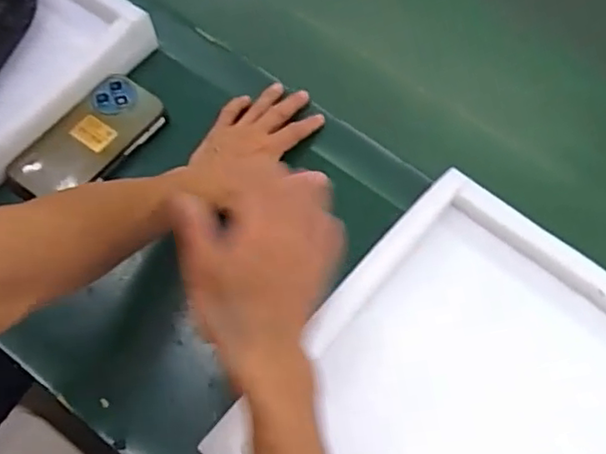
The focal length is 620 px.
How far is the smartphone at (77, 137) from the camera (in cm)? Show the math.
Edges: (25, 199), (145, 89)
Actual span across the line of sight ≈ 16.3 cm
Span in the image = √((145 − 25)² + (199 − 89)²) = 163 px
Depth = focal length × actual span / span in the image = 620 × 16.3 / 163 = 62.0 cm
